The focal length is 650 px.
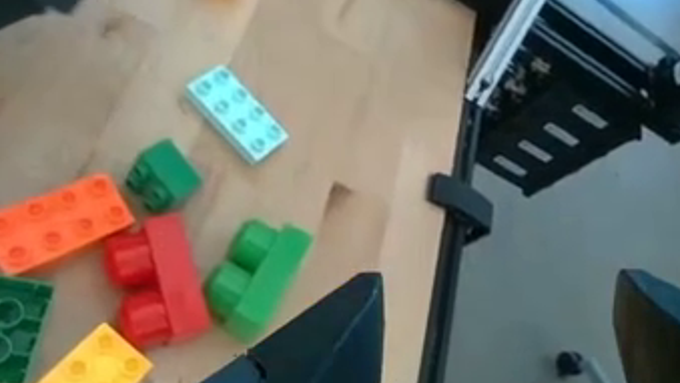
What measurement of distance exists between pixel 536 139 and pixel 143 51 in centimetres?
45.0

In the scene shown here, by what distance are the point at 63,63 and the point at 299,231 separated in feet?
0.547

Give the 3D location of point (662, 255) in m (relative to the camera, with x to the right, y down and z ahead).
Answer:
(1.034, 0.209, 1.962)

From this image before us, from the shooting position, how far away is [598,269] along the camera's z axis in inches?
70.44

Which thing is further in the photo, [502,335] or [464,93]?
[502,335]

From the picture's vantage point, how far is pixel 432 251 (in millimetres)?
465

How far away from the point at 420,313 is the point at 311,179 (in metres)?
0.116

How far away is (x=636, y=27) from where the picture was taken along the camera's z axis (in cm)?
252.0

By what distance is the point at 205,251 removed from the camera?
0.387 meters

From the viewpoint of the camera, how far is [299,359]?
0.245 feet

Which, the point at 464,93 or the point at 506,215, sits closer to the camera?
the point at 464,93

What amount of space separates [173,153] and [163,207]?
0.030 m

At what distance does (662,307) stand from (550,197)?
182.8 centimetres

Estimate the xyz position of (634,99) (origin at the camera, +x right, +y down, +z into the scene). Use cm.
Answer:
(31.5, -9.8, 65.6)

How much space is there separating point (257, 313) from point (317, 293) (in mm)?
64

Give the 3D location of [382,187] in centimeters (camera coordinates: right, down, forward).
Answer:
(3.1, -0.3, 46.8)

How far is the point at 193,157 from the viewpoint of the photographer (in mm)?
409

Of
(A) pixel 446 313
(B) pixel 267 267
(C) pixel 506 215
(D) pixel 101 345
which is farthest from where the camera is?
(C) pixel 506 215

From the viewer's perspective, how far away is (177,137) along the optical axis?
41.0 cm

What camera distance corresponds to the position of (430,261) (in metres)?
0.461

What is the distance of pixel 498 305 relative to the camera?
5.120 ft

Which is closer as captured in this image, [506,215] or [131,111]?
[131,111]

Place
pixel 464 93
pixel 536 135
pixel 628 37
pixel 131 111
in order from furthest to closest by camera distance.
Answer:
pixel 628 37 → pixel 536 135 → pixel 464 93 → pixel 131 111
